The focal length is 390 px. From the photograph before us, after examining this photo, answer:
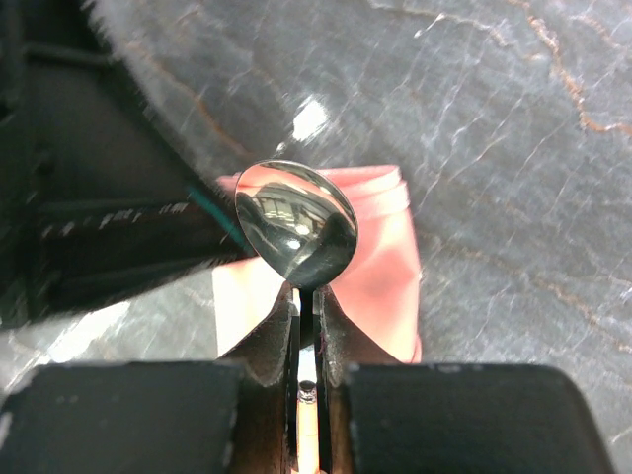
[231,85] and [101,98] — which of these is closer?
[101,98]

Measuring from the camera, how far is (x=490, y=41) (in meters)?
0.141

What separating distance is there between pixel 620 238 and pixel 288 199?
129 millimetres

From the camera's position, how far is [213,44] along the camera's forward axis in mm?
156

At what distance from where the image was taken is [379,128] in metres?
0.152

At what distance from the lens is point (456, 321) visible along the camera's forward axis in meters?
0.160

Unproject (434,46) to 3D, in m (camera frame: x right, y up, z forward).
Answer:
(0.045, 0.072, 0.144)

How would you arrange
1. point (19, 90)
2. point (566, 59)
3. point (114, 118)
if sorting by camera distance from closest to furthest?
point (19, 90) < point (114, 118) < point (566, 59)

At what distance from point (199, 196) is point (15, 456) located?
0.330 feet

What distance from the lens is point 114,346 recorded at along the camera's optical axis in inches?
7.39

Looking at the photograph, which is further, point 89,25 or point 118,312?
point 118,312

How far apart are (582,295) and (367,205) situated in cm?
9.2

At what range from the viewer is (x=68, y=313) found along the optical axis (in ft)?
0.312

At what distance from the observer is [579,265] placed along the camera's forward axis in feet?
0.489

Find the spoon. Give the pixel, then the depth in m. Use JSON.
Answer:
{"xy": [297, 223], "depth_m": 0.112}

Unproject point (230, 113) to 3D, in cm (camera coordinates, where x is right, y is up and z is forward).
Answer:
(-3.5, 5.2, 16.0)

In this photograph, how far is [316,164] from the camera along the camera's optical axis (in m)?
0.158

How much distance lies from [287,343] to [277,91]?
0.107 meters
